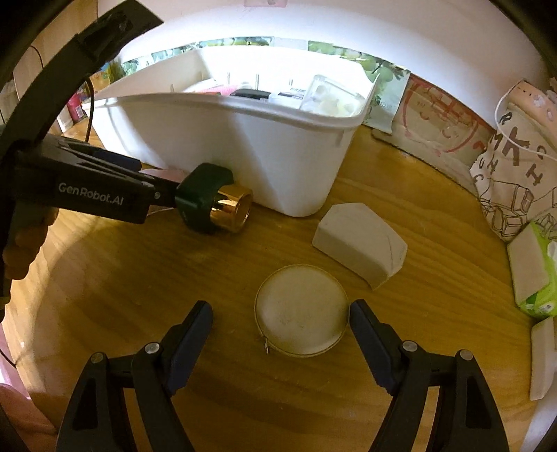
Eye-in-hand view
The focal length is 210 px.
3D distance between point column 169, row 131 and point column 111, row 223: 96 mm
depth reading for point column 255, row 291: 129 mm
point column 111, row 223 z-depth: 146 mm
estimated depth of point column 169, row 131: 124 mm
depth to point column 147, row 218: 150 mm
